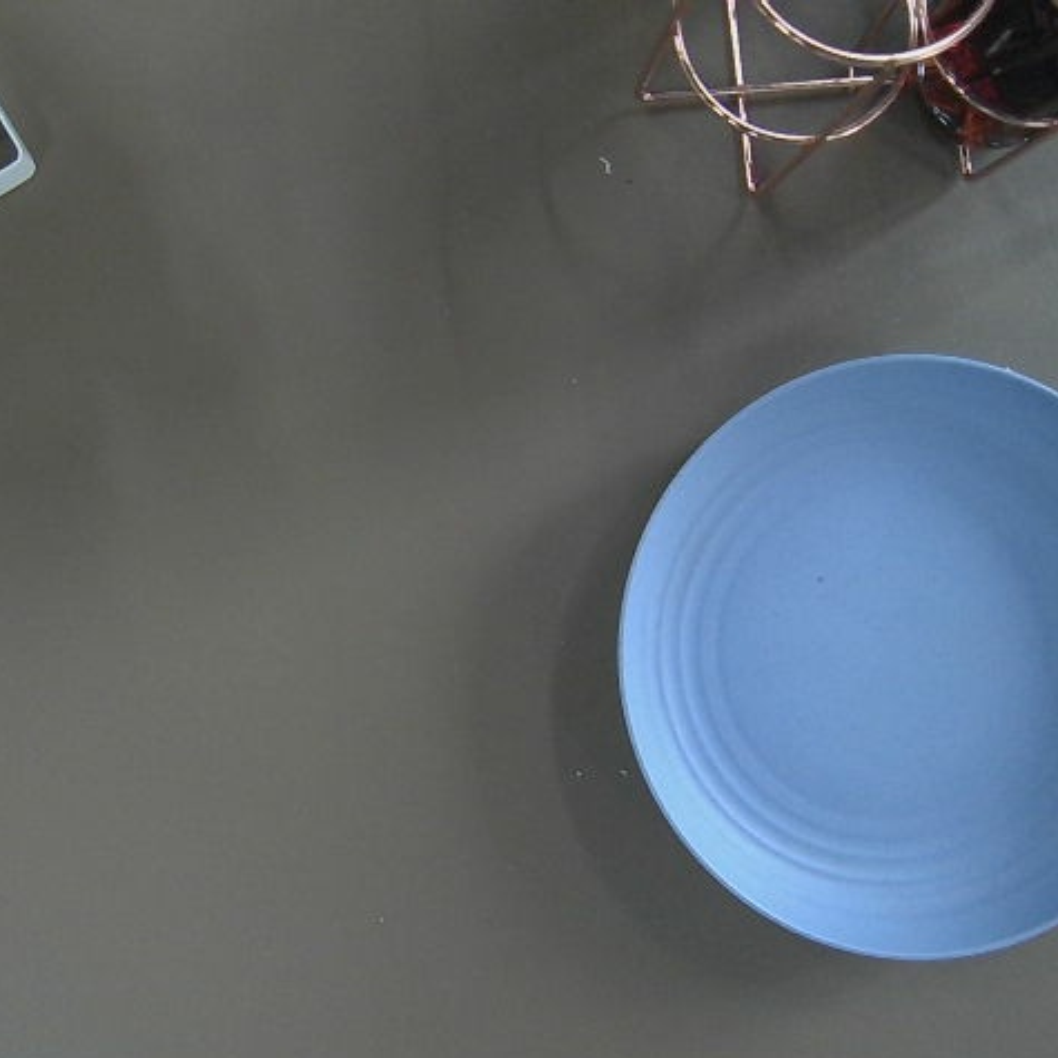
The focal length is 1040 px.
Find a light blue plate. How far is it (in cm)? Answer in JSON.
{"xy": [876, 613], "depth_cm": 41.2}
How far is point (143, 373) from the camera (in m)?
0.405
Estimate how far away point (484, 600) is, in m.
0.408
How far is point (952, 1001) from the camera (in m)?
0.411
